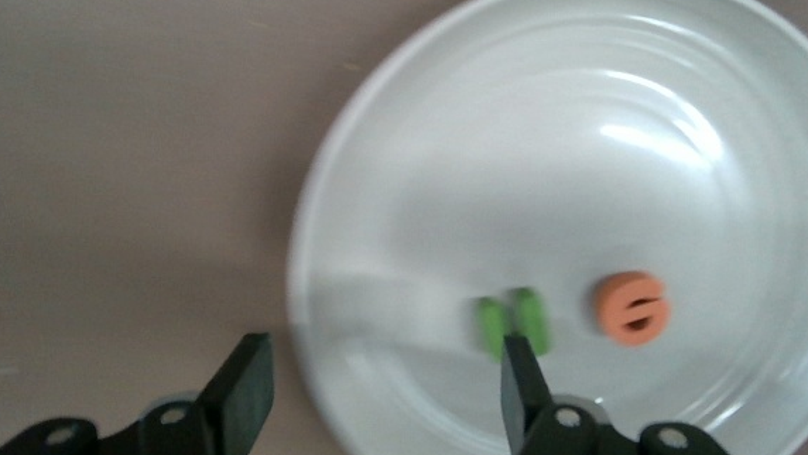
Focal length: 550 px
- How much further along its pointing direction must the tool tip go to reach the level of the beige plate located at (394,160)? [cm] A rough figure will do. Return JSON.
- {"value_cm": 2}
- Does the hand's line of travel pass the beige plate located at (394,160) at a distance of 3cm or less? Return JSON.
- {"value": false}
